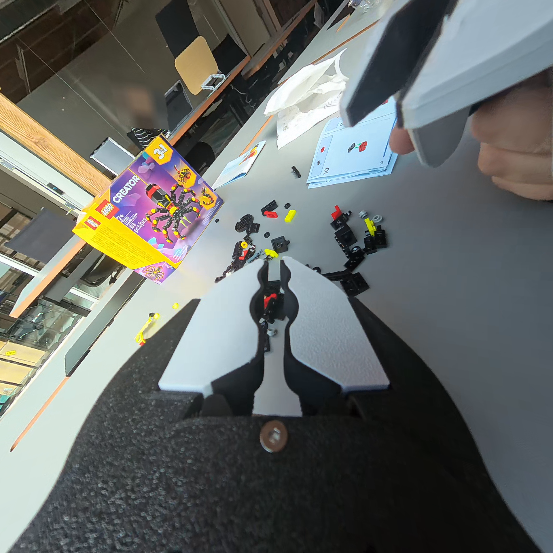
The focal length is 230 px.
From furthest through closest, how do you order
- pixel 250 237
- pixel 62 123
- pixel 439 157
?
pixel 62 123 → pixel 250 237 → pixel 439 157

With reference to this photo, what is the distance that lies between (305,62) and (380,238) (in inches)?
33.18

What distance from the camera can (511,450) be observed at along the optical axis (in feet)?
0.306

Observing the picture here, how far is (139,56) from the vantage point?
126.90 inches

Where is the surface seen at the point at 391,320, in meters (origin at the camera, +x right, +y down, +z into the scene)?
(0.073, 0.028, 0.148)

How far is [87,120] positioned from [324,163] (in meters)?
4.077

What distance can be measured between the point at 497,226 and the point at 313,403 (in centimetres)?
16.0

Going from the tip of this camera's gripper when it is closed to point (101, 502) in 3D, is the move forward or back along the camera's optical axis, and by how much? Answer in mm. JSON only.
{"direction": "back", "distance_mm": 103}

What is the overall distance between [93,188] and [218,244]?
93.00 inches

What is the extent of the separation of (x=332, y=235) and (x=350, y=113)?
0.162 meters

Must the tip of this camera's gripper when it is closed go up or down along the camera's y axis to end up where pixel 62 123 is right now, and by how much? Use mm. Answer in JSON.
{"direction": "up", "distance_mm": 1844}

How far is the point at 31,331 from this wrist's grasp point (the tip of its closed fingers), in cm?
470.7

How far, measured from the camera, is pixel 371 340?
7.6cm

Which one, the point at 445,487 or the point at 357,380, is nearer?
the point at 445,487

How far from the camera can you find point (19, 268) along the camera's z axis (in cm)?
267.6

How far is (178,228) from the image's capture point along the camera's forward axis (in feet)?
1.271

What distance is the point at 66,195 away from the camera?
286.6cm

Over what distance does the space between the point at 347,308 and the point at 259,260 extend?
51 mm

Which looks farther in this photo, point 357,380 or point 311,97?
point 311,97

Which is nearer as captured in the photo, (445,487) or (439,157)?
(445,487)

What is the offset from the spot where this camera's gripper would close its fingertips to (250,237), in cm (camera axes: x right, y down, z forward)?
(-3.4, -4.3, 16.7)

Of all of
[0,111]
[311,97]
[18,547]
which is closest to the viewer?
[18,547]

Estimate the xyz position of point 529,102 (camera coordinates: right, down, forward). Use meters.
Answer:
(0.101, -0.069, 0.092)

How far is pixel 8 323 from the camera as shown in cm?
304.3

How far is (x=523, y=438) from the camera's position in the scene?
9.4 centimetres

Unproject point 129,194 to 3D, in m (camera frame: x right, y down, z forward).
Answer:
(-0.214, -0.119, 0.337)

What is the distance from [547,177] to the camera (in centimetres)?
10.3
